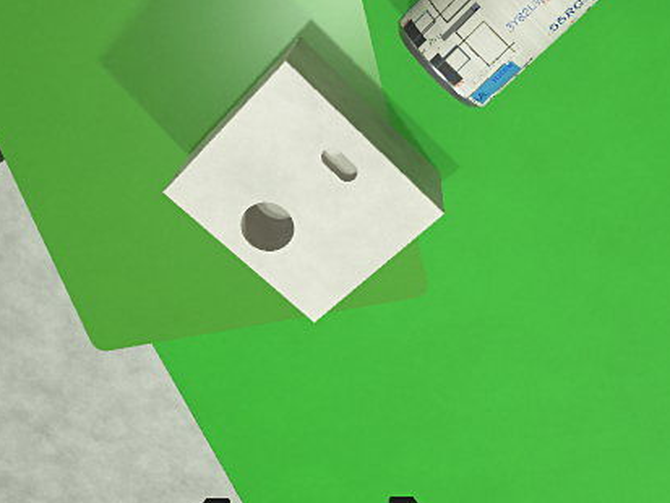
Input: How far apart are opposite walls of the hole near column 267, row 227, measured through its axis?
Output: 3.2 centimeters
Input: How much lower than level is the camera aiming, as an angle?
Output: 62°
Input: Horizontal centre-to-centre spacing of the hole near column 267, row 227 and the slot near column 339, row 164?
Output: 5.8 centimeters
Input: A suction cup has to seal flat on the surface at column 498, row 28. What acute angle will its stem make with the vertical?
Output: 2°
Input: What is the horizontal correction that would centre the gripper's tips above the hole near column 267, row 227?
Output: 12.6 centimeters
